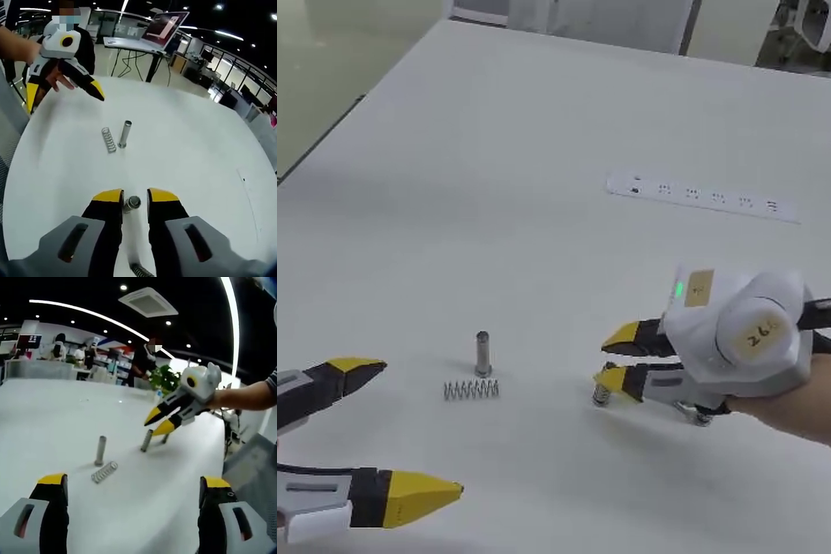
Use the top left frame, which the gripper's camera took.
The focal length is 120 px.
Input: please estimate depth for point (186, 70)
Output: Around 154.6 inches
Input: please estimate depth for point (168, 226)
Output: Around 2.1 inches
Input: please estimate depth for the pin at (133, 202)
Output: Around 4.5 inches
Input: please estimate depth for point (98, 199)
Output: Around 3.2 inches
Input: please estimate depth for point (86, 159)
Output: Around 7.6 inches
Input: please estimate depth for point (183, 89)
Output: Around 120.9 inches
